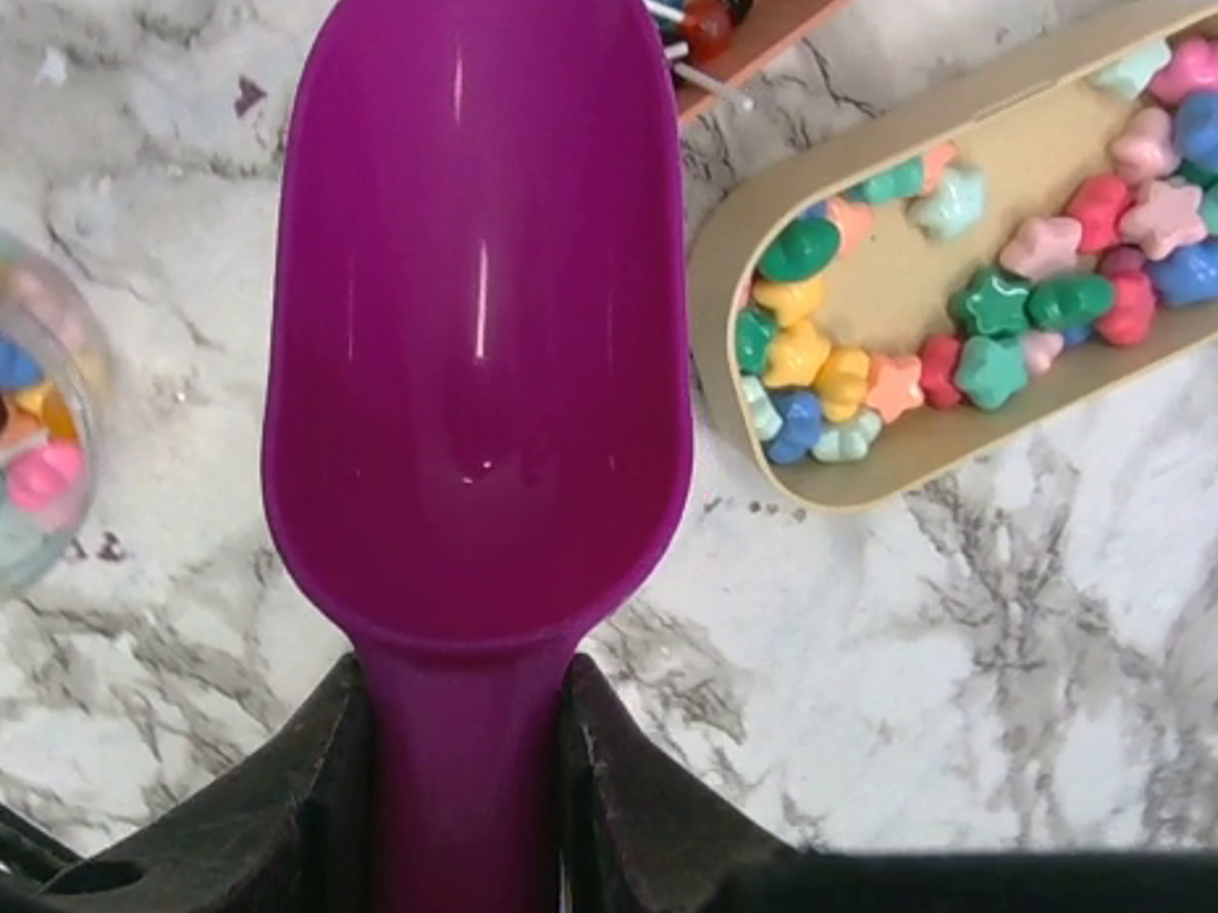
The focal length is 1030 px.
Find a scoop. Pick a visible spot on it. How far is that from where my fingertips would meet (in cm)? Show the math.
Where the fingertips would meet: at (482, 674), depth ≈ 14.9 cm
Scoop: at (476, 421), depth ≈ 15.2 cm
Forward = object depth - fingertip depth = 15.2 - 14.9 = 0.3 cm
Right of the fingertips ≈ -0.1 cm
Down from the fingertips ≈ -3.7 cm
Distance = √(forward² + right² + down²) = √(0.3² + (-0.1)² + (-3.7)²) = 3.7 cm
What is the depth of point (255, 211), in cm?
27.5
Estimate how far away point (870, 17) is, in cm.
29.2
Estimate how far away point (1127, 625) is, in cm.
44.1
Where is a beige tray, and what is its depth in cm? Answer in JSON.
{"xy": [1043, 153], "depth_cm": 31.8}
